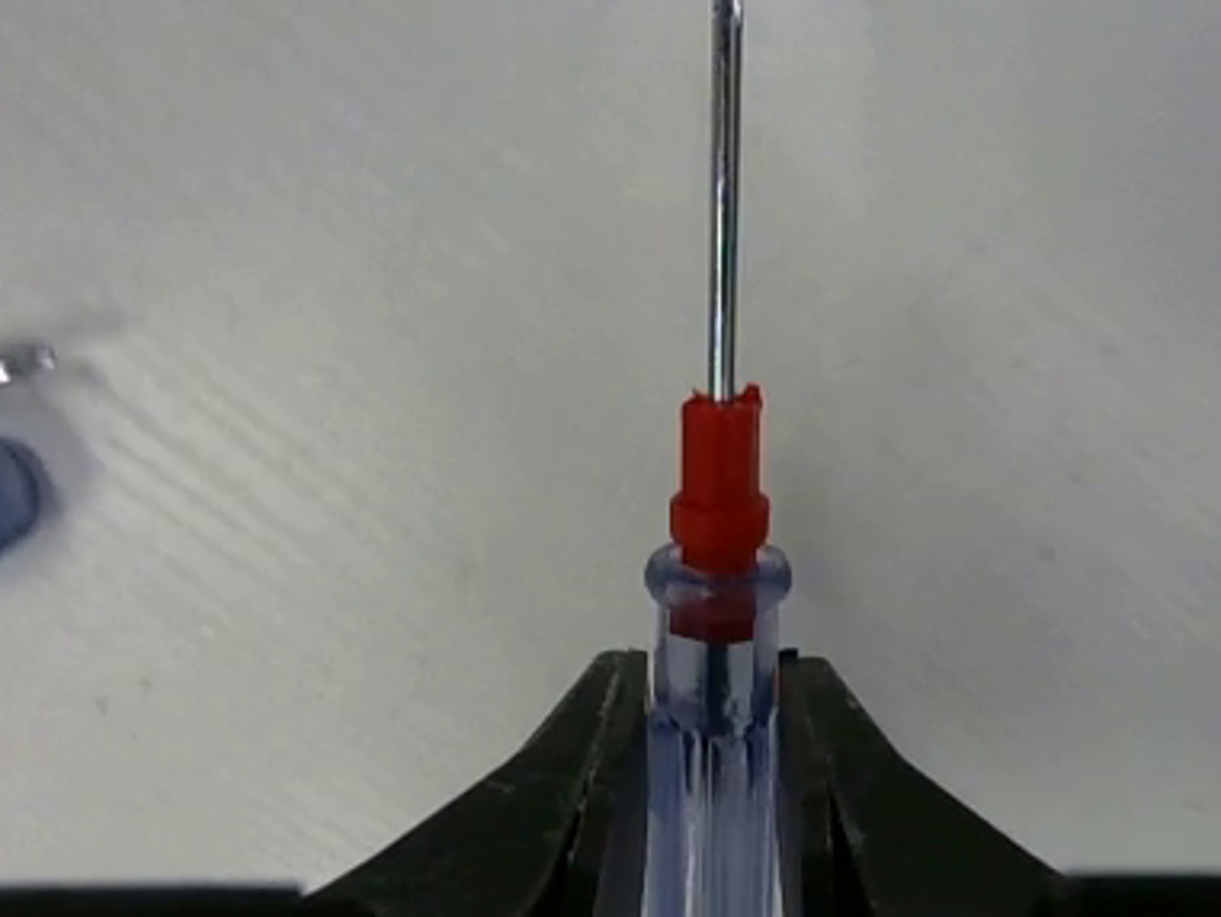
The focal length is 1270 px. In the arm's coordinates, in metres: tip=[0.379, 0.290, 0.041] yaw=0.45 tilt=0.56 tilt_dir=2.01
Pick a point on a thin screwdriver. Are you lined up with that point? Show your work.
Thin screwdriver: pixel (716, 581)
Where the gripper would land: (710, 681)
Offset right in the image ≈ 0.001 m
Offset up in the image ≈ 0.017 m
Image right, in the arm's axes = (cos(yaw), sin(yaw)) = (cos(0.45), sin(0.45)) = (0.900, 0.435)
Image up, in the arm's axes = (-sin(yaw), cos(yaw)) = (-0.435, 0.900)
Move = offset right × image right + offset up × image up = 0.001 × (0.900, 0.435) + 0.017 × (-0.435, 0.900) = (-0.006, 0.016) m
New position = tip + move = (0.379, 0.290) + (-0.006, 0.016) = (0.373, 0.306) m
Distance to move = √((-0.006)² + 0.016²) = 0.017 m
Lined up (within 0.02 m)? 0.017 < 0.02, so yes
